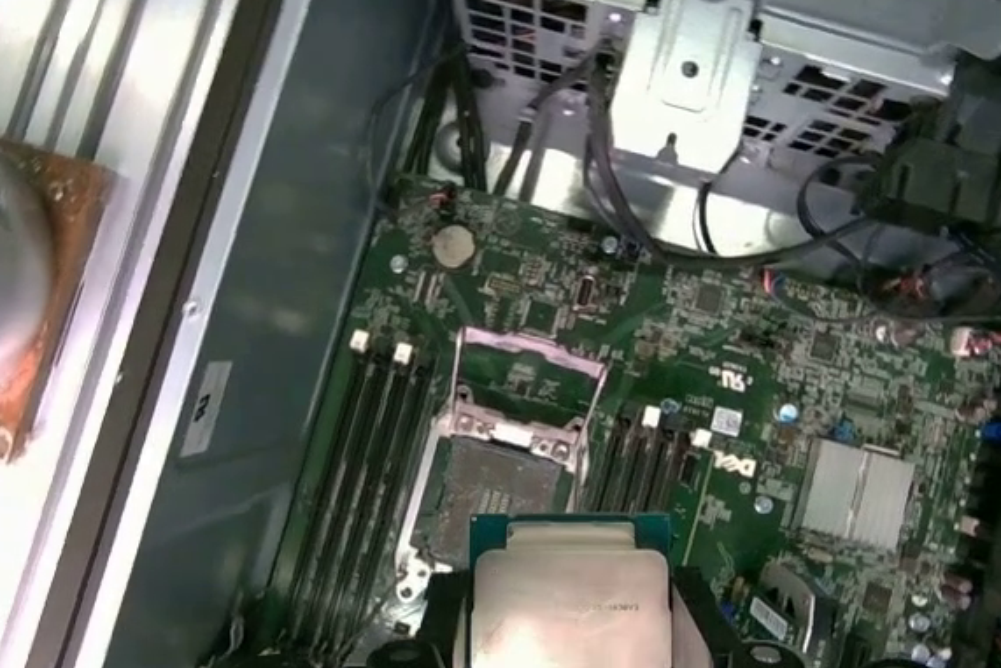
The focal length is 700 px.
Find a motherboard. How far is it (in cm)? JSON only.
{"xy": [526, 365], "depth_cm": 32.7}
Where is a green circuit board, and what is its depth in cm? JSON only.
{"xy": [756, 383], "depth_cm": 32.6}
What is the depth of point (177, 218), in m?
0.182
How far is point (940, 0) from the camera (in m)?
0.251
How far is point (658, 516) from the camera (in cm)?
16.2
